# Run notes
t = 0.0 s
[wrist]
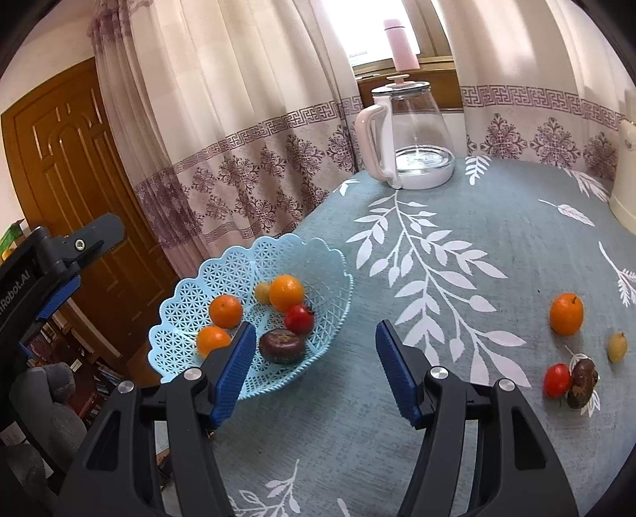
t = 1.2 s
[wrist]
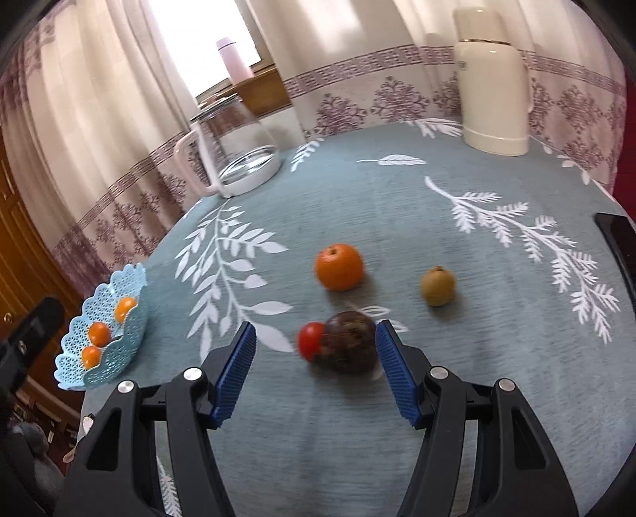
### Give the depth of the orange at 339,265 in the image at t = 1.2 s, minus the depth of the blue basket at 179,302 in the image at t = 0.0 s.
-72 mm

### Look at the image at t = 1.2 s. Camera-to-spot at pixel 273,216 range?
roughly 330 mm

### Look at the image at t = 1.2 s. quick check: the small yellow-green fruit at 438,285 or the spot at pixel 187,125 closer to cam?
the small yellow-green fruit at 438,285

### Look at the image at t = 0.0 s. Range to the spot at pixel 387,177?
roughly 401 mm

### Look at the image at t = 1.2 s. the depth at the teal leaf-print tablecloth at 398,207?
roughly 255 mm

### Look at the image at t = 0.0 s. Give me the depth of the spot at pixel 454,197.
roughly 342 mm

